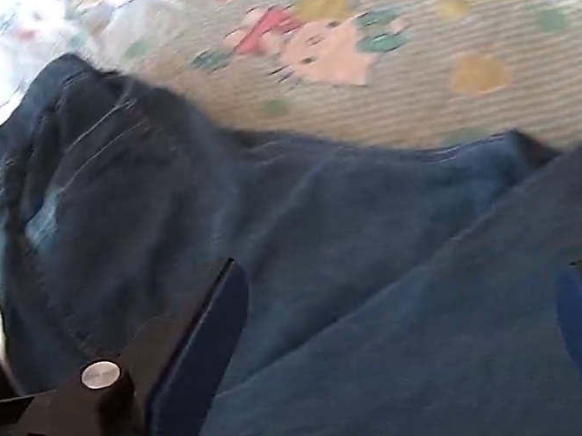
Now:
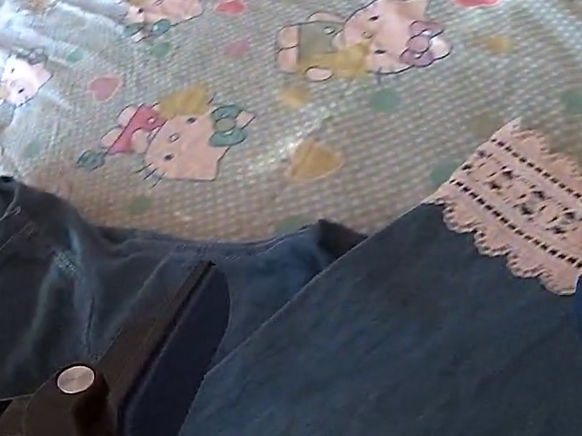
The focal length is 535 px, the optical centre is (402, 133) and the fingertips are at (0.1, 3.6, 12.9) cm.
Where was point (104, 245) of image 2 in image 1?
[236, 148]
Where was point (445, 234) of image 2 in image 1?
out of view
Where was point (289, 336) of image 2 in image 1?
[485, 253]
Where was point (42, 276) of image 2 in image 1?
[158, 179]
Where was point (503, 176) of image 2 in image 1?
out of view
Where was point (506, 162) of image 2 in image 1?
out of view
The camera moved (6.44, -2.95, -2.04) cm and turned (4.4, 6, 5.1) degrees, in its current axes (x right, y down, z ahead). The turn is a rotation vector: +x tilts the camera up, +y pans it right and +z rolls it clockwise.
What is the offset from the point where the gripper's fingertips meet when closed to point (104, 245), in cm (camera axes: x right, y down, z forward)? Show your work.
Same point in image 1: (236, 148)
Lens distortion: too large to triangulate
Depth ≈ 26.8 cm
Right of the camera ≈ -17.1 cm
Down from the camera ≈ 6.5 cm
From the fingertips = (right, down, depth) - fingertips = (-17.1, 6.5, 26.8) - (0.1, 3.6, 12.9) = (-17.2, 2.9, 13.9) cm
Would the fingertips close on that exact spot? no
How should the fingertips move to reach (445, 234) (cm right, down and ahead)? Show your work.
Same point in image 1: out of view, so can't triangulate
Depth ≈ 25.0 cm
Right of the camera = (x - centre x) · depth / focal length = (445 - 402) · 25.0 / 535 = 2.0 cm
Down from the camera = (y - centre y) · depth / focal length = (234 - 133) · 25.0 / 535 = 4.7 cm
From the fingertips = (right, down, depth) - fingertips = (2.0, 4.7, 25.0) - (0.1, 3.6, 12.9) = (1.9, 1.1, 12.1) cm
Would the fingertips close on that exact spot? no
